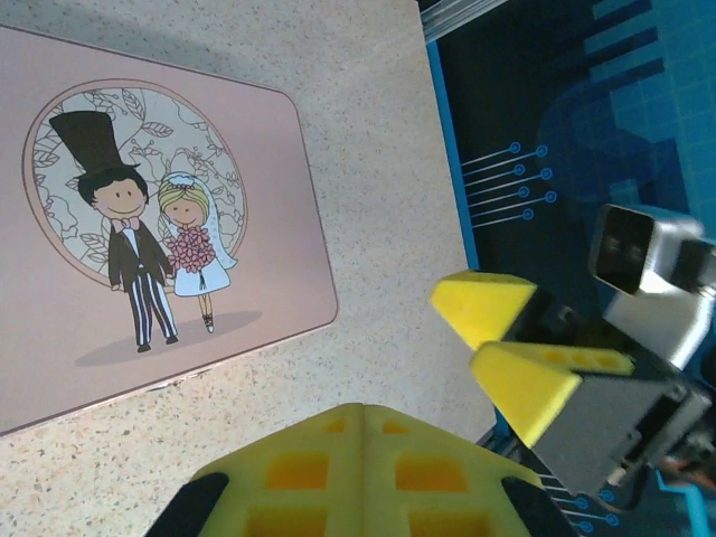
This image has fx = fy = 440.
### Camera-to-spot at pixel <659, 241> range? Use a full sentence.
In this image, the depth of the spot at pixel <659, 241> is roughly 0.196 m.

### Check whether the distance from the camera to the spot at pixel <533, 380> exceeds 0.35 m. Reply YES or NO.
NO.

### Along the viewing direction, how far away is the spot at pixel <418, 95>? Use a full sentence.
The camera sees the spot at pixel <418, 95> at a depth of 0.668 m.

### Compute the depth of the spot at pixel <273, 412> in camera coordinates. Use a full sentence.
From the look of it, the spot at pixel <273, 412> is 0.371 m from the camera.

### How far does the spot at pixel <603, 337> lie from the point of view of this shot? Use a full sentence.
Measured from the camera, the spot at pixel <603, 337> is 0.221 m away.

